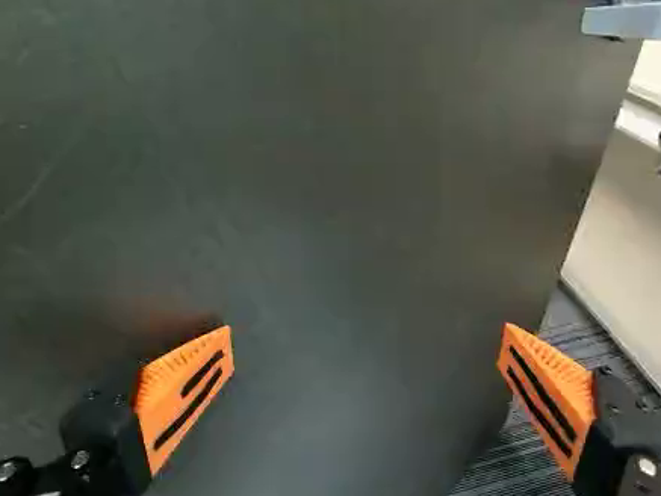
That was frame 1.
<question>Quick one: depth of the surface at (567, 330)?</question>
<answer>1126 millimeters</answer>
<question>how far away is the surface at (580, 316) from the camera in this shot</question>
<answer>1157 millimeters</answer>
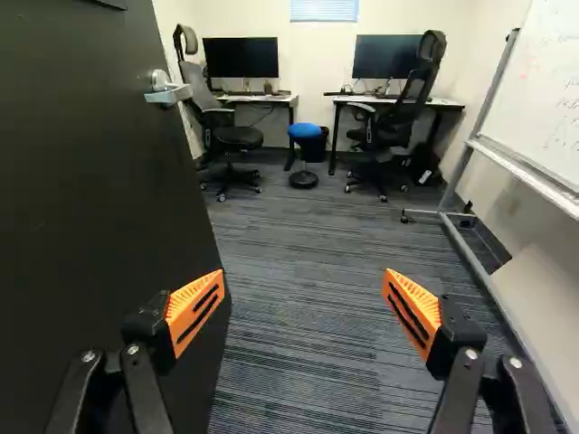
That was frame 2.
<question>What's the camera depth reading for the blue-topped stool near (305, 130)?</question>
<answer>1897 millimeters</answer>
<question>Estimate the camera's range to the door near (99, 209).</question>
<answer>338 millimeters</answer>
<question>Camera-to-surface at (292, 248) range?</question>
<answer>1532 millimeters</answer>
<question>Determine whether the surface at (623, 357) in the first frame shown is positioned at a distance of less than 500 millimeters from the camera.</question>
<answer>no</answer>
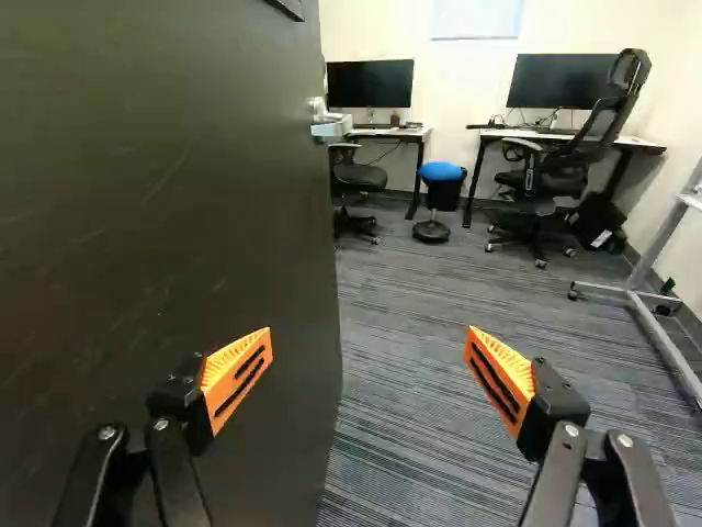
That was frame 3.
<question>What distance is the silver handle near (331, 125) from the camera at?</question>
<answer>479 millimeters</answer>
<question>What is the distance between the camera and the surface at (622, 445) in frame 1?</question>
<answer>100 millimeters</answer>
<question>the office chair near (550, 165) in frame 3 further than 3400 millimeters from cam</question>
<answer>no</answer>
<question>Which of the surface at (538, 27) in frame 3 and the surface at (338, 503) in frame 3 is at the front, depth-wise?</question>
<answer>the surface at (338, 503) in frame 3</answer>
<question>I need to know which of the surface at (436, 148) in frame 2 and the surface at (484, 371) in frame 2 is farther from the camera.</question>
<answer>the surface at (436, 148) in frame 2</answer>
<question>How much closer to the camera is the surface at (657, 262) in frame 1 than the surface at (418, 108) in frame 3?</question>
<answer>1650 millimeters</answer>
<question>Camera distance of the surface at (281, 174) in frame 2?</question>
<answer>2542 millimeters</answer>
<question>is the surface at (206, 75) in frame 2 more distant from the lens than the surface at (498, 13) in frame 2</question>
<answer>yes</answer>
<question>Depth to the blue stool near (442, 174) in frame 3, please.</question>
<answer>1831 millimeters</answer>
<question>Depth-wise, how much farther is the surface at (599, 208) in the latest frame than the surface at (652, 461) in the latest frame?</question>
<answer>2057 millimeters</answer>
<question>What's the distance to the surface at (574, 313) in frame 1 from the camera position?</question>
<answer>1168 millimeters</answer>
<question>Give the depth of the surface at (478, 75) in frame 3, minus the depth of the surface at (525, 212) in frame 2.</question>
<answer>993 millimeters</answer>
